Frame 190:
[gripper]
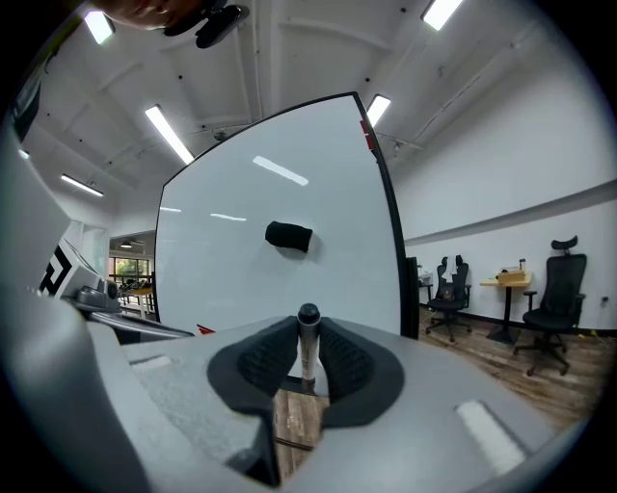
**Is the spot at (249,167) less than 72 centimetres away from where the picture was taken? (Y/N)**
Y.

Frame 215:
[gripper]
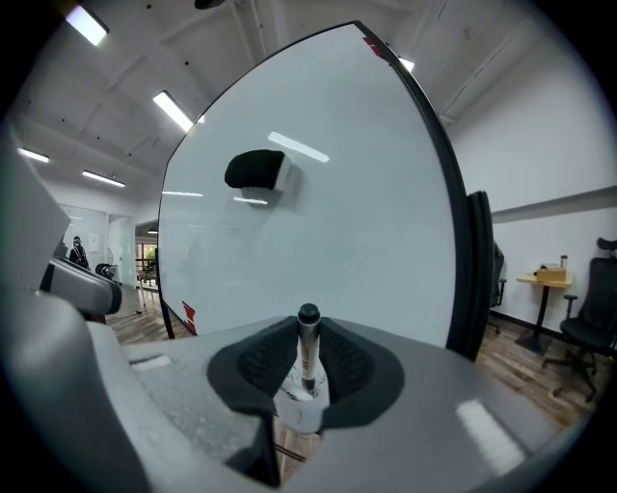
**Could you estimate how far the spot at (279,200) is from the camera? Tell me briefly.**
20.7 centimetres, roughly.

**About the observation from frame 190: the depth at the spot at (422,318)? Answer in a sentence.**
I'd estimate 208.8 centimetres.

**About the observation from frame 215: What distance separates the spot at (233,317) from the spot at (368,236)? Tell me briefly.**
Somewhere around 29.1 centimetres.

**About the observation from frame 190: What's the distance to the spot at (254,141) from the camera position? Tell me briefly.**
46.6 centimetres or so.

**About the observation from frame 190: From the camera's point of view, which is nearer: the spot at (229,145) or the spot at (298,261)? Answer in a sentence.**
The spot at (298,261) is nearer.

